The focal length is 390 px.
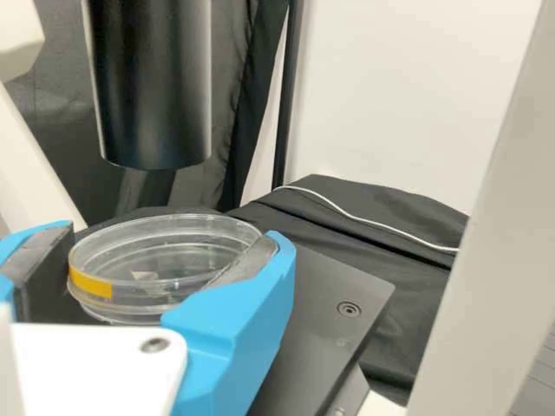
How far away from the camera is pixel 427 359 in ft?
0.342

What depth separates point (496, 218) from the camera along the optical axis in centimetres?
8.3

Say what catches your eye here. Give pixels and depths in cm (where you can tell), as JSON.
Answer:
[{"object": "petri dish", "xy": [160, 260]}, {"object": "microscope stage", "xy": [346, 282], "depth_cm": 22.5}]

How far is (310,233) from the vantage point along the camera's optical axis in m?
0.706

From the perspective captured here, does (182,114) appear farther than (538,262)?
Yes

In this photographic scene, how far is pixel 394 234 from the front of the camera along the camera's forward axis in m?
0.720

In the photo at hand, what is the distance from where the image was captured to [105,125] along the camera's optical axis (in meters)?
0.143

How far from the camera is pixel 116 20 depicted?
0.404ft

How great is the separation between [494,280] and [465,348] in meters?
0.021

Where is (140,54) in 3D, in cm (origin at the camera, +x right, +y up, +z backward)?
(-4.5, 5.0, -12.8)

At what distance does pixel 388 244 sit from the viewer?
0.686 m

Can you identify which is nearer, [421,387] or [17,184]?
[421,387]

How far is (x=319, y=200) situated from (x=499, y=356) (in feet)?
2.421

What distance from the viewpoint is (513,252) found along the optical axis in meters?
0.083

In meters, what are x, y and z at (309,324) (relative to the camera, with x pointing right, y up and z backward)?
(0.016, -0.058, -0.192)

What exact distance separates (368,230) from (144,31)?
0.644 metres

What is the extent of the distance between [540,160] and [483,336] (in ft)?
0.142

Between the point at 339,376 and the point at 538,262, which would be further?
the point at 339,376
